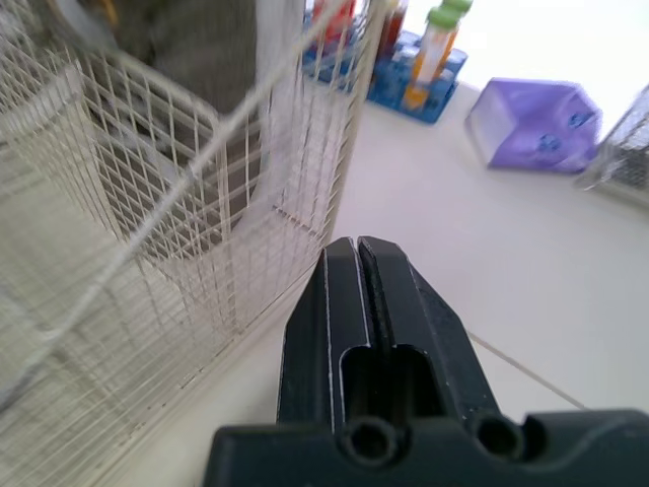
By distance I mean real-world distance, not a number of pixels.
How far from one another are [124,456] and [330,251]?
20.9 centimetres

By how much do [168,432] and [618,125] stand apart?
49.2cm

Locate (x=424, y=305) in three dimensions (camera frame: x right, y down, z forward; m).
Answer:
(0.018, 0.011, 0.070)

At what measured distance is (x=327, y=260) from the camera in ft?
0.265

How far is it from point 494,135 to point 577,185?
0.117 m

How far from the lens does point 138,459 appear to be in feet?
0.711

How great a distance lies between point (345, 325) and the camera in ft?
0.217

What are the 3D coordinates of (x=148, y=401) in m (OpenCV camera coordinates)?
(-0.105, 0.094, 0.237)

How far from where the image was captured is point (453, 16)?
427mm

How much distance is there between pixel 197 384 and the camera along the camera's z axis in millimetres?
247

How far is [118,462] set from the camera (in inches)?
8.48

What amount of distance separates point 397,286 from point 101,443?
0.227 m

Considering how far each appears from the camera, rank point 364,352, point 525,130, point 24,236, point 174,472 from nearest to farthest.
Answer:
point 364,352 < point 174,472 < point 24,236 < point 525,130

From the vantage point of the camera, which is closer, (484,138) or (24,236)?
(24,236)

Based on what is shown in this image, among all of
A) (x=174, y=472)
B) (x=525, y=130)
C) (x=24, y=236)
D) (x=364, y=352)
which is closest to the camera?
(x=364, y=352)

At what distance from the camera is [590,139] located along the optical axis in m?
0.417

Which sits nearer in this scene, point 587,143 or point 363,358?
point 363,358

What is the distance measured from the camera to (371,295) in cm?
7.3

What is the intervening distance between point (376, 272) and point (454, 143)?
43.3 centimetres

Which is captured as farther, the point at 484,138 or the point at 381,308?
the point at 484,138

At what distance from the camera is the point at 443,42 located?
16.73 inches

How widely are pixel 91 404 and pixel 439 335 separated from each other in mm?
241

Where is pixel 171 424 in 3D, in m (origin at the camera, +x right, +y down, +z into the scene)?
(-0.089, 0.105, 0.231)
